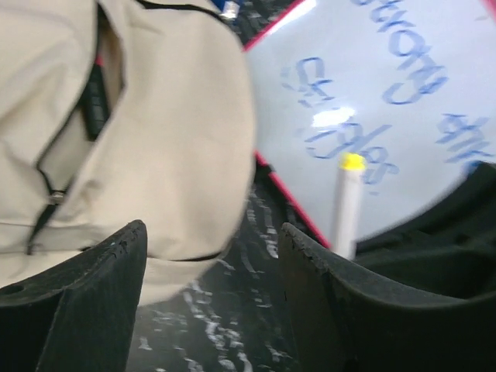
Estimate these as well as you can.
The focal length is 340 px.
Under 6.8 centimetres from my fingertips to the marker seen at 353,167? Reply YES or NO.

NO.

